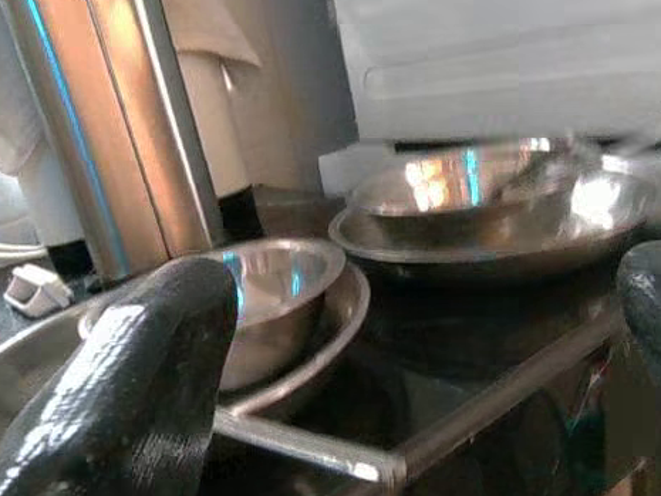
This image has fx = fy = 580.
distance the surface at x=522, y=323 and the surface at x=610, y=4
Answer in cm.
24.5 centimetres.
What's the distance to the surface at x=610, y=4 from the camera position, in cm?
38.4 centimetres.
Say whether the surface at x=236, y=131 is located less than 30 centimetres from the camera that shot this. (Y/N)
N.
So how far away from us is the surface at x=219, y=338 in this picture, in cm?
8.6 centimetres.
how far apart the surface at x=24, y=95 and the surface at x=391, y=24
Answer in cm.
31.6 centimetres.
Is the surface at x=24, y=95 farther from the camera than the surface at x=391, y=24? (Y/N)
N.
